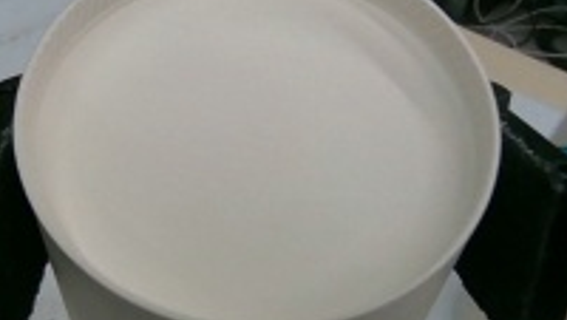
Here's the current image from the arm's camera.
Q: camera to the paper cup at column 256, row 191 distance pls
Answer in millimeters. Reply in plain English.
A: The paper cup at column 256, row 191 sits 84 millimeters from the camera.
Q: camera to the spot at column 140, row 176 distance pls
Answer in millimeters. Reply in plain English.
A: The spot at column 140, row 176 sits 83 millimeters from the camera.
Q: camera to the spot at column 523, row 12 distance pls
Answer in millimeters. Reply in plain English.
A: The spot at column 523, row 12 sits 1712 millimeters from the camera.
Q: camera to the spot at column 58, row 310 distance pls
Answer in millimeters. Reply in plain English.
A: The spot at column 58, row 310 sits 289 millimeters from the camera.
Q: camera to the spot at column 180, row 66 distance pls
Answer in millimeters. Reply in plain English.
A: The spot at column 180, row 66 sits 93 millimeters from the camera.
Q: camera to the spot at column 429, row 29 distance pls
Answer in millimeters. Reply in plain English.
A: The spot at column 429, row 29 sits 97 millimeters from the camera.
